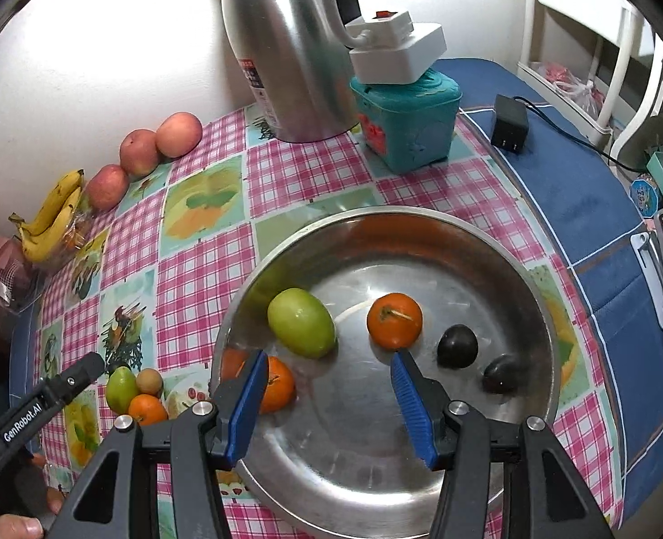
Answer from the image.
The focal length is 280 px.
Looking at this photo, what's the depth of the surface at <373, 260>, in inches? 8.5 in
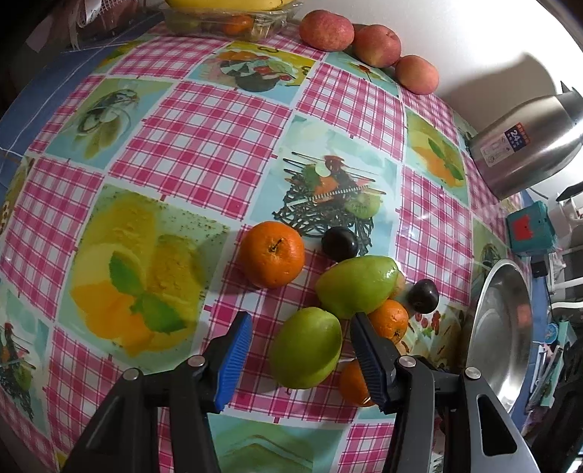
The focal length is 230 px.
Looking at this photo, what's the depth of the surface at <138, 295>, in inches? 5.0 in
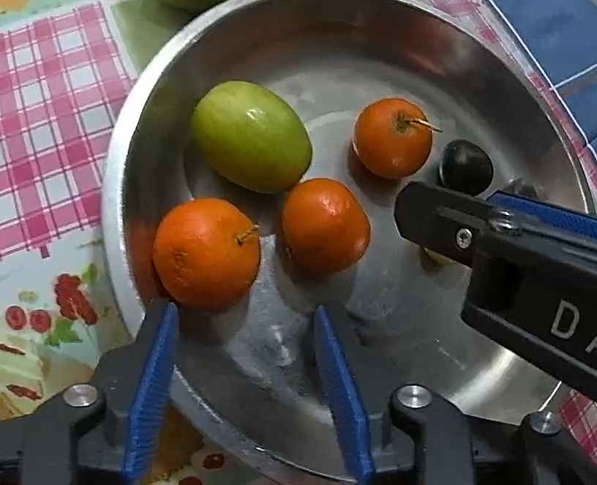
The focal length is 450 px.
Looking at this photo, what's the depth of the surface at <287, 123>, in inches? 6.7 in
